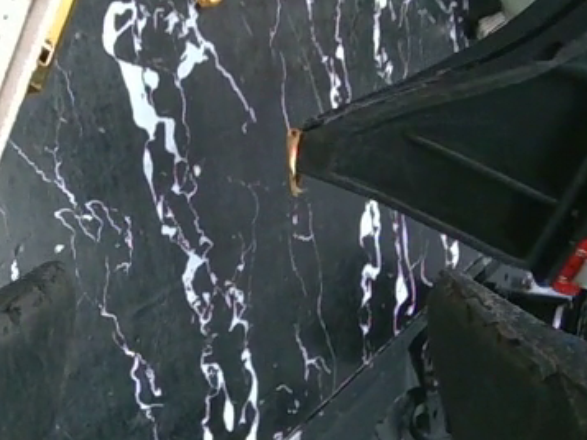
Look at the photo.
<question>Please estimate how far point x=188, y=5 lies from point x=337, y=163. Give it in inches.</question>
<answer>~4.2 in</answer>
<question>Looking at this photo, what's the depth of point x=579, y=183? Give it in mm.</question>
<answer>~206 mm</answer>
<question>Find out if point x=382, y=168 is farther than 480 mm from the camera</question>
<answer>nope</answer>
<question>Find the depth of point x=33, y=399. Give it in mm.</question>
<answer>~120 mm</answer>
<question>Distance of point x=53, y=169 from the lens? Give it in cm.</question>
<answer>~23.4 cm</answer>
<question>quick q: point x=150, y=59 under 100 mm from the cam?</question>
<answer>nope</answer>
